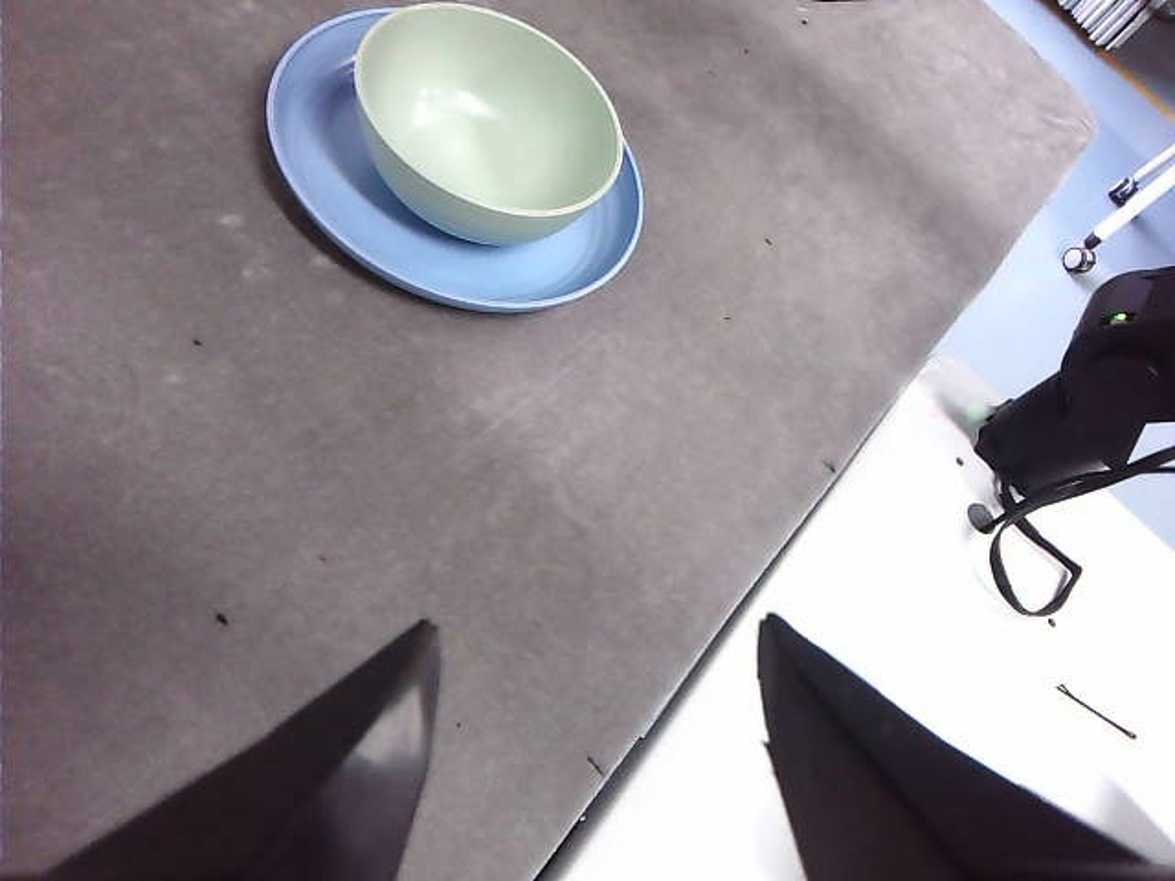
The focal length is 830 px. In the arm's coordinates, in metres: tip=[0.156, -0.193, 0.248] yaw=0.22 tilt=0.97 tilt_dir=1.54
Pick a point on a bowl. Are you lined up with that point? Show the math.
Bowl: pixel (489, 118)
Going straight down, the gripper lands at: (392, 844)
Gap right in the picture ~ 0.002 m
Gap up in the picture ~ 0.376 m
Picture right, in the arm's axes = (cos(yaw), sin(yaw)) = (cos(0.22), sin(0.22)) = (0.976, 0.218)
Picture up, in the arm's axes = (-sin(yaw), cos(yaw)) = (-0.218, 0.976)
Move = gap right * picture right + gap up * picture up = 0.002 * (0.976, 0.218) + 0.376 * (-0.218, 0.976) = (-0.080, 0.367) m
Goal = tip + move = (0.156, -0.193) + (-0.080, 0.367) = (0.076, 0.174) m
Distance to move = sqrt((-0.080)**2 + 0.367**2) = 0.376 m
Lined up (within 0.02 m)? 0.376 >= 0.02, so no
